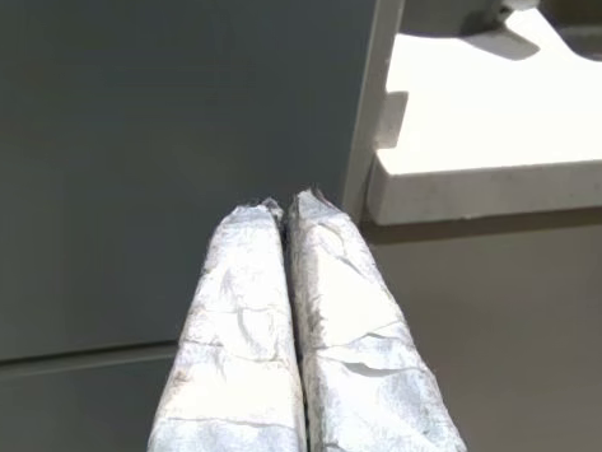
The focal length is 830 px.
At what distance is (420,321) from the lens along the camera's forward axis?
625 mm

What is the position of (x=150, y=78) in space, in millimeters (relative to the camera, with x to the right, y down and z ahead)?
(-60, -57, 324)

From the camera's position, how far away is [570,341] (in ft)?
2.265

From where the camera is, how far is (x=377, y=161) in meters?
0.498

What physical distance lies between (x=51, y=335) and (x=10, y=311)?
28 millimetres

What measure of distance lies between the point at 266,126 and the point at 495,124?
22.5 cm

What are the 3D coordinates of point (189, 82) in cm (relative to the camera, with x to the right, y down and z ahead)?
(-4.5, -5.7, 33.0)

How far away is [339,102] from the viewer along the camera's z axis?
35.6cm

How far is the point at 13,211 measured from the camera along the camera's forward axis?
35.2 centimetres

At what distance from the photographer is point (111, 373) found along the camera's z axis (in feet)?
1.452

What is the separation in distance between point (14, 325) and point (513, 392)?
0.470 m

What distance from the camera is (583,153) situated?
0.523 m

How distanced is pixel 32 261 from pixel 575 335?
0.469 m

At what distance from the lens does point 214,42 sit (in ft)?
1.053

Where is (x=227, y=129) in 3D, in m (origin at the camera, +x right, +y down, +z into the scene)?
(-0.032, -0.040, 0.351)

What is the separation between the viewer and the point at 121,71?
0.319m

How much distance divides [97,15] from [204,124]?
66 mm
